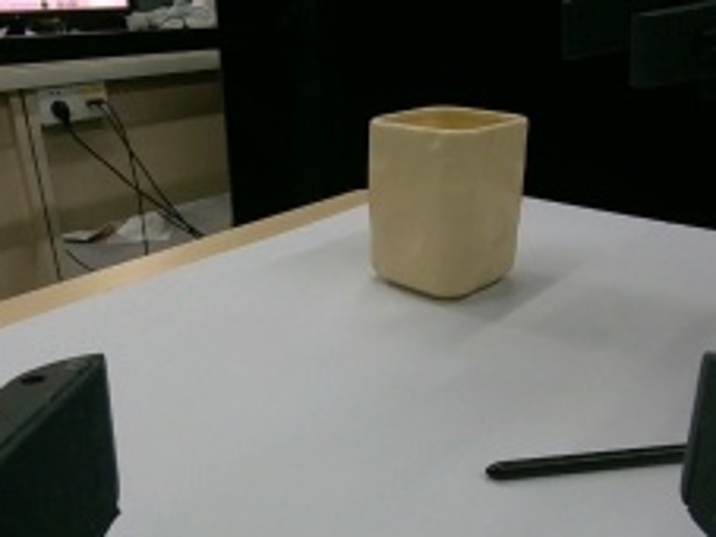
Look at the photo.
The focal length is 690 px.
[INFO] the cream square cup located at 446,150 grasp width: 95 mm
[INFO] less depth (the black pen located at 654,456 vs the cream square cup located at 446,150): The black pen
